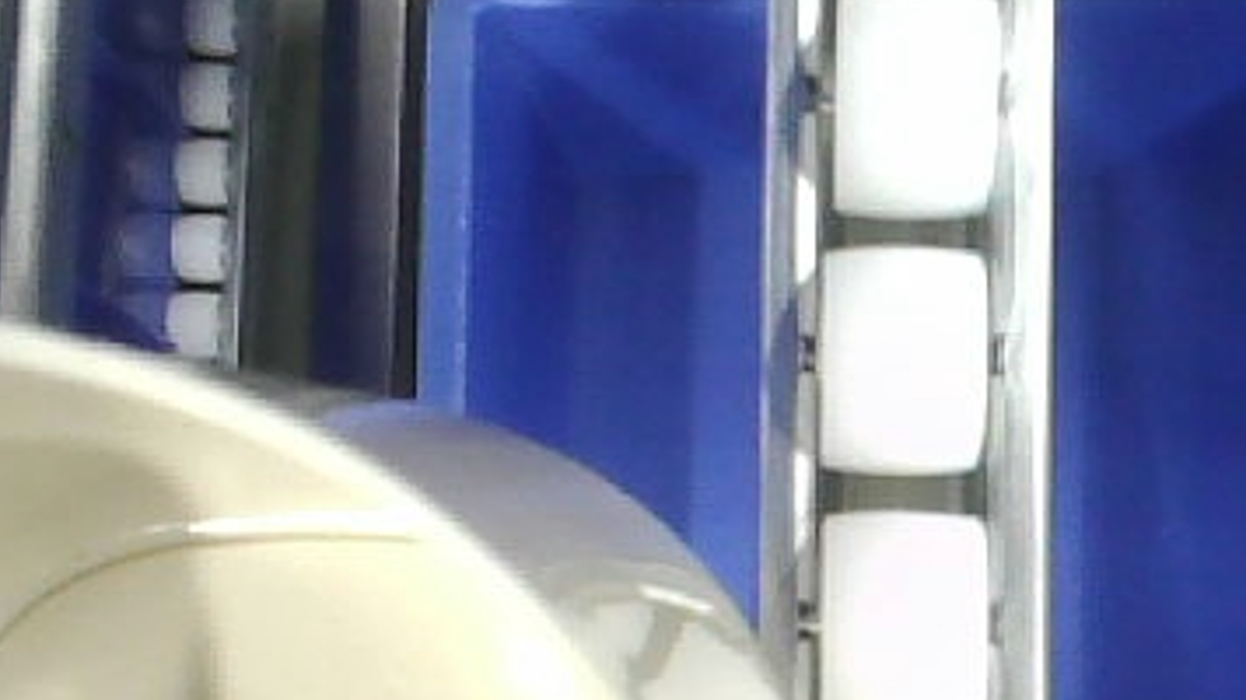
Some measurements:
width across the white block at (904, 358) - 0.9 inches
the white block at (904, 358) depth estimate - 9.2 inches
